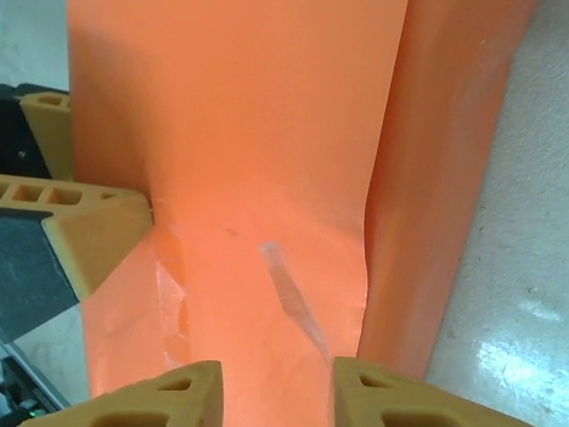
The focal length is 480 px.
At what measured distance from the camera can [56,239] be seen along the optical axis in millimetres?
151

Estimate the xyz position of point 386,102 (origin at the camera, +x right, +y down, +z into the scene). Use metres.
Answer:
(0.022, -0.024, 0.103)

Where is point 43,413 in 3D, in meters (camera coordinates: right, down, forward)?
(-0.260, 0.215, 0.510)

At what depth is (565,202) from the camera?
0.493ft

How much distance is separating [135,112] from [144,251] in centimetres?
5.3

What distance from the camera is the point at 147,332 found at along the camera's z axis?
194 mm

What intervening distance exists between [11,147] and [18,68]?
190mm

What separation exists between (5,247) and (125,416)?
10.4cm

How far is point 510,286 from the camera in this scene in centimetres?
16.7

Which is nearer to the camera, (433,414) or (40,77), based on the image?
(433,414)

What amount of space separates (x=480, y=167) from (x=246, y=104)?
81 mm

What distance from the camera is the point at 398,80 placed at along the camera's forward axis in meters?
0.102

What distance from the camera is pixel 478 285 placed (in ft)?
0.573

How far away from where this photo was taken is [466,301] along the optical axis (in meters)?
0.179

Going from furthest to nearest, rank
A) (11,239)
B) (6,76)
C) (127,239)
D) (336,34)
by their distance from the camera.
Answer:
(6,76), (127,239), (11,239), (336,34)

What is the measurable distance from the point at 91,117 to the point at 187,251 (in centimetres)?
6.8

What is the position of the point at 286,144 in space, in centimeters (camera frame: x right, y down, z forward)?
(0.0, -1.8, 12.4)

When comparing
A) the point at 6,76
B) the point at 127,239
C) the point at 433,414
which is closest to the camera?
the point at 433,414

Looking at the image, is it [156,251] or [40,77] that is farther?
[40,77]

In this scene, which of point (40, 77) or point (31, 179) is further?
point (40, 77)

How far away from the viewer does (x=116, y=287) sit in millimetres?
201

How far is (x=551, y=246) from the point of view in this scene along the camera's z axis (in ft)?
0.512

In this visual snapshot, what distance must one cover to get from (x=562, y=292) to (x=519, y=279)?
0.043 feet
